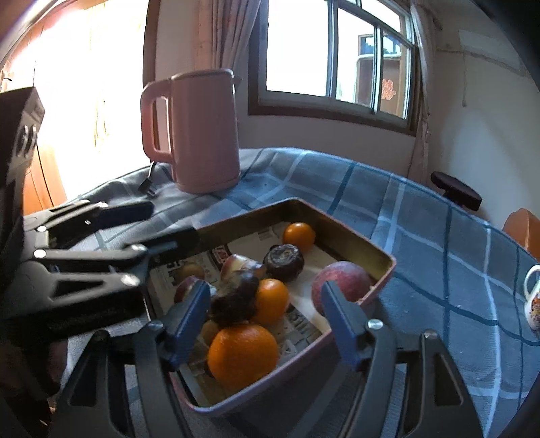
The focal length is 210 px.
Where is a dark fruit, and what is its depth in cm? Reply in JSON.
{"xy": [284, 260], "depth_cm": 19.3}
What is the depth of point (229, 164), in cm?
37.3
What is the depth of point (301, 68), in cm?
102.2
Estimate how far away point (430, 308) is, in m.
0.16
